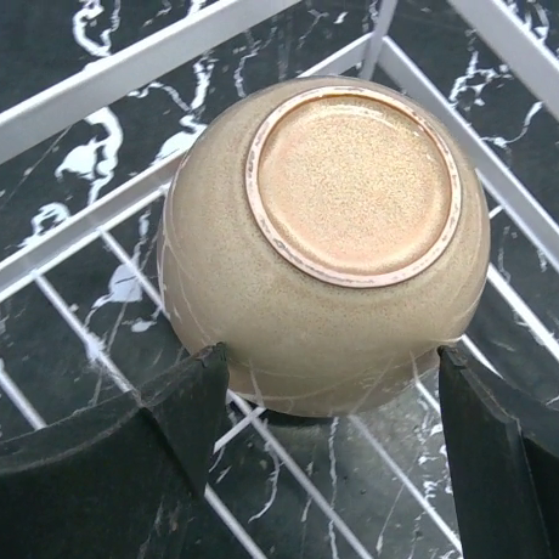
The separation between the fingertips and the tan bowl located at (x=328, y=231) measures 3.7 cm.
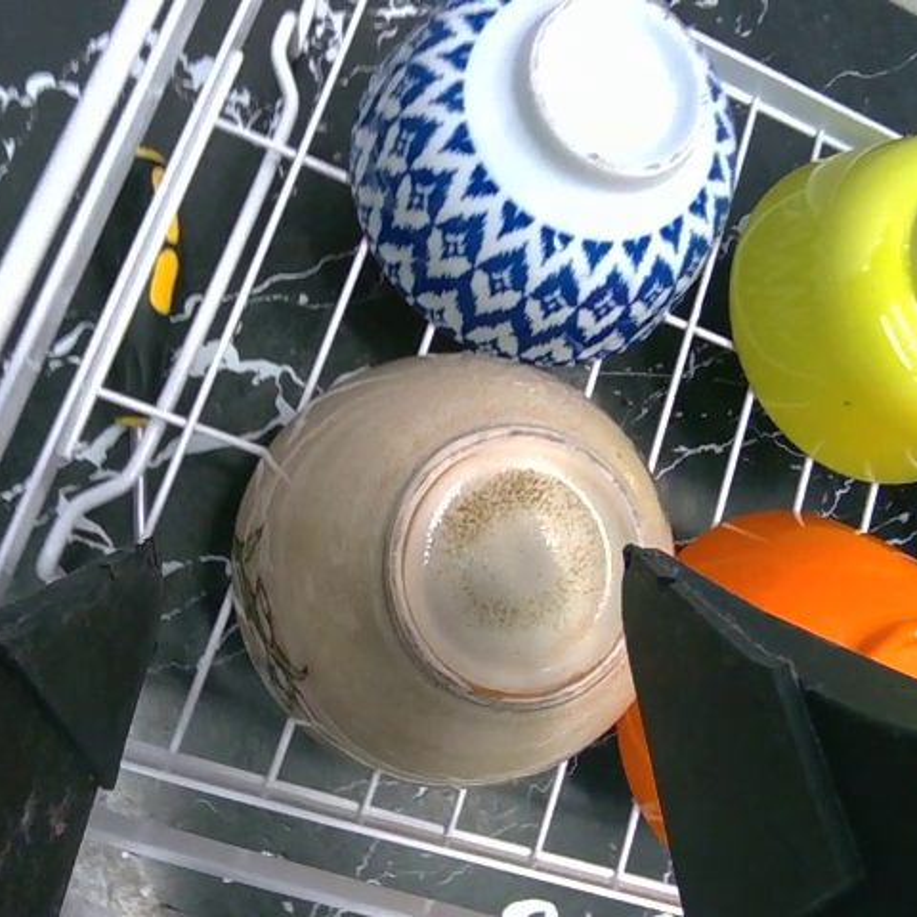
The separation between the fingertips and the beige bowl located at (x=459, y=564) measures 2.7 cm.
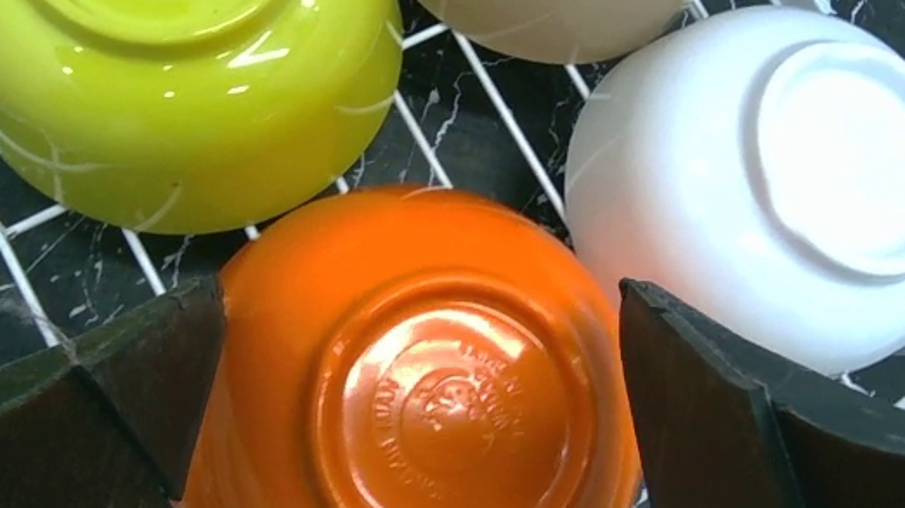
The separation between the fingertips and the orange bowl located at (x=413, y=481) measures 3.4 cm.
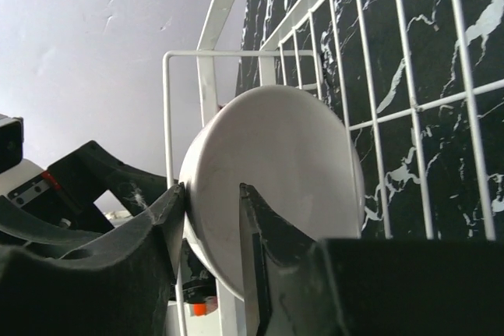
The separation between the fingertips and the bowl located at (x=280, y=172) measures 5.4 cm.
